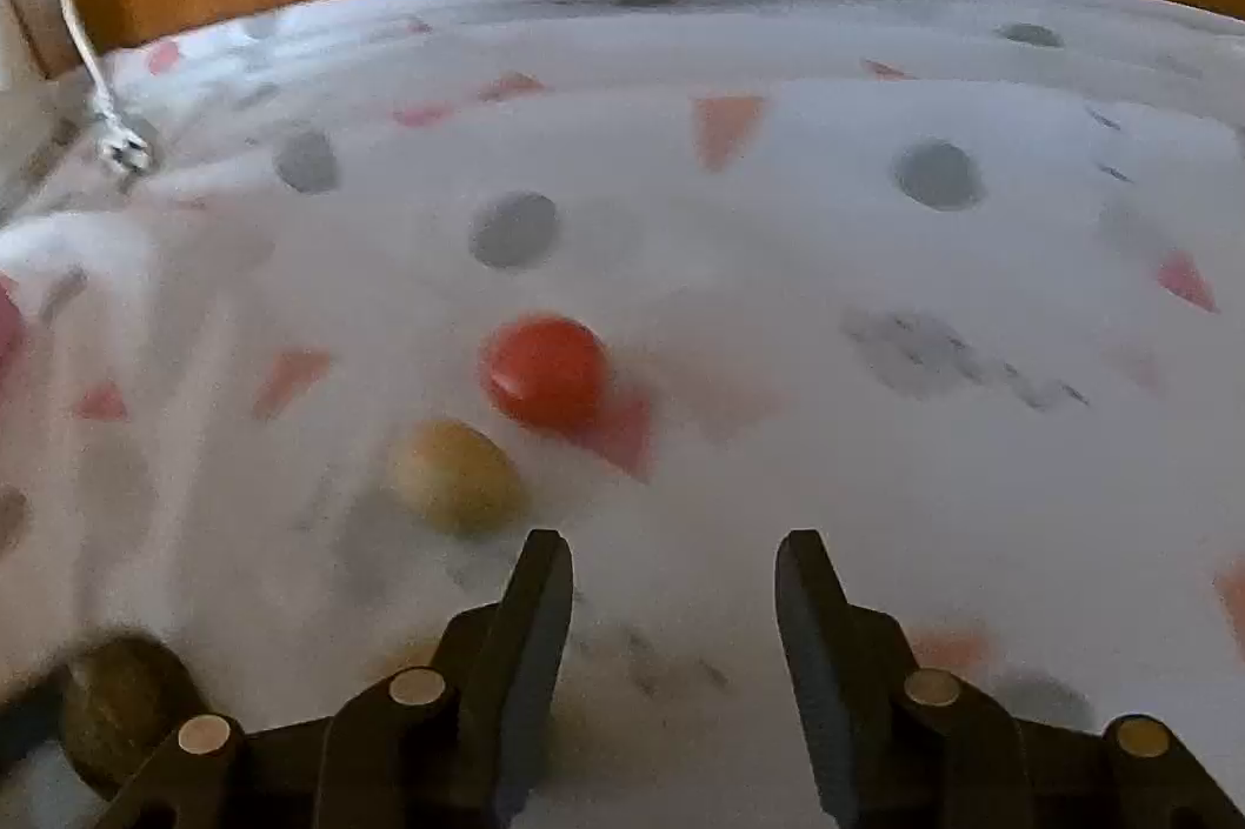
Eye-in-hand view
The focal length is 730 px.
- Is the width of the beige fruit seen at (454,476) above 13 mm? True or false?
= true
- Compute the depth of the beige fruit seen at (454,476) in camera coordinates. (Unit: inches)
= 6.1
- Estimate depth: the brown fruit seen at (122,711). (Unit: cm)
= 11.2
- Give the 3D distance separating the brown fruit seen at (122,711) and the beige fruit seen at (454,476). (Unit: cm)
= 10.1
